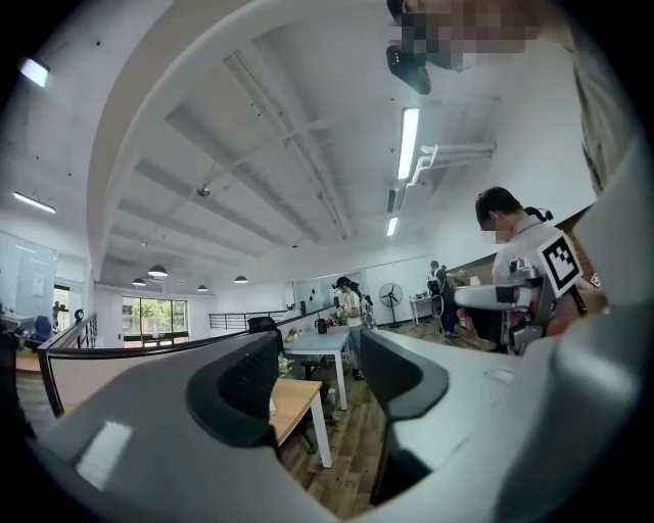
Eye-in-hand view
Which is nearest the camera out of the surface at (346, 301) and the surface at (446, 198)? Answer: Should be the surface at (346, 301).
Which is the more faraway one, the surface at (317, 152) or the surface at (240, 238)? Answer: My answer is the surface at (240, 238).
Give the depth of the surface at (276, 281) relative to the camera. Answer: Looks like 20.8 ft.
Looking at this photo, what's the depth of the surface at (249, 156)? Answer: 7.1 ft, roughly.
